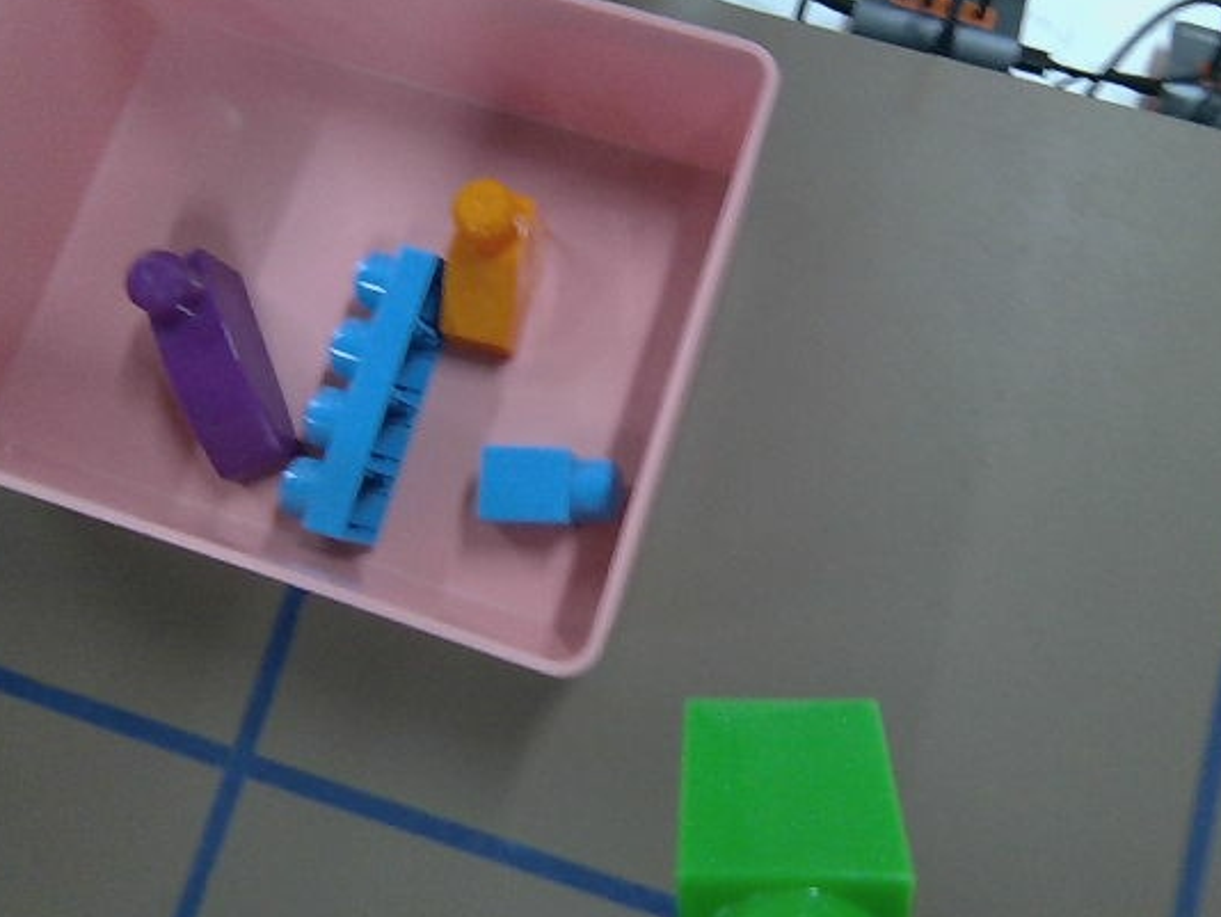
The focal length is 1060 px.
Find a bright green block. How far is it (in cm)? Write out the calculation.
Location: (794, 840)
Edges: (680, 835), (904, 835)
Span in the image = 904 - 680 = 224 px
Actual span ~ 3.0 cm
Distance from the camera = focal length * actual span / span in the image = 1060 * 3.0 / 224 = 14.2 cm
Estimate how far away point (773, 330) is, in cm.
48.1
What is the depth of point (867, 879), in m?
0.137
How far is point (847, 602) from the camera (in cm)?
45.7
